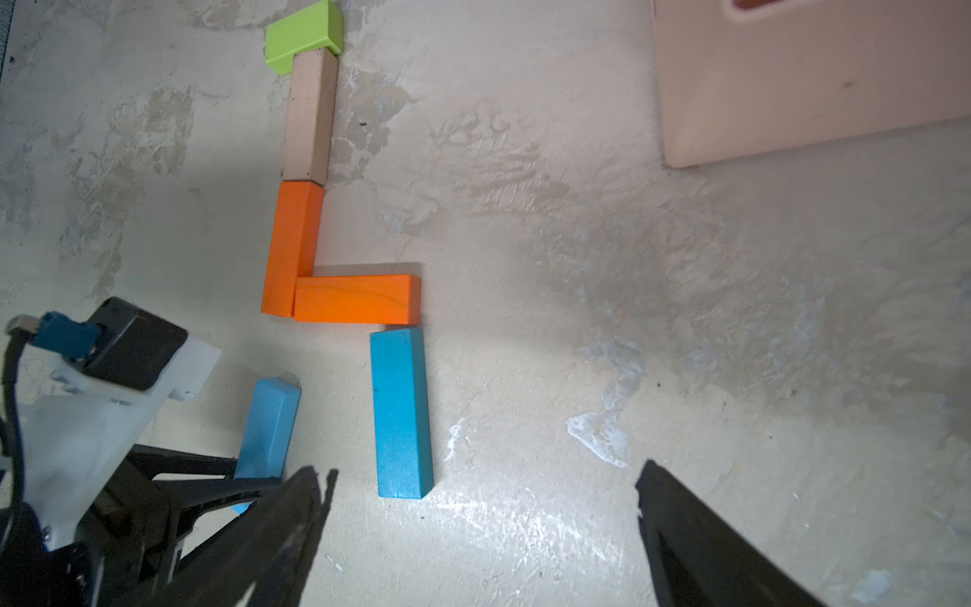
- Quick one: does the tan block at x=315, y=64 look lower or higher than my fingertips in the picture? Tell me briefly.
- The tan block at x=315, y=64 is higher in the picture.
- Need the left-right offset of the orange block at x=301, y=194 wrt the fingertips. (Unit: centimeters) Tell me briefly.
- About 12.8 centimeters to the left, I think.
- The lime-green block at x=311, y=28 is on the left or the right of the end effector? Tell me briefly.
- Left, judging by the image.
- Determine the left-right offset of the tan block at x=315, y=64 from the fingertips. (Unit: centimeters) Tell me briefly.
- Just about 12.3 centimeters to the left.
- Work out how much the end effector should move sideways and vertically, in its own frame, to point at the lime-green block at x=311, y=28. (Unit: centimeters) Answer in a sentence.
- The alignment correction needed for the lime-green block at x=311, y=28 in the end effector's frame is 12.7 centimeters to the left and 14.4 centimeters up.
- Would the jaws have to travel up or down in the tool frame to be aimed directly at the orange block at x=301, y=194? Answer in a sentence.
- In the gripper's frame, the vertical direction toward the orange block at x=301, y=194 is up.
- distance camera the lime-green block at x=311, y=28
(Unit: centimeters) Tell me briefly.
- Looks like 25.1 centimeters.
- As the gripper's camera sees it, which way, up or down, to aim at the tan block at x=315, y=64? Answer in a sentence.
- Head up to aim at the tan block at x=315, y=64.
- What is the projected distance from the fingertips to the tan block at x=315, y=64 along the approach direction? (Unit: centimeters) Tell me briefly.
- Roughly 23.1 centimeters.
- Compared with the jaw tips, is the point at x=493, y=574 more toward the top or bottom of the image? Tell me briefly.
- The point at x=493, y=574 is nearer the bottom of the image than the jaw tips.
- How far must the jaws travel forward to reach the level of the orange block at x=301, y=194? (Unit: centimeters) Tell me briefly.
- 18.3 centimeters along the approach axis.
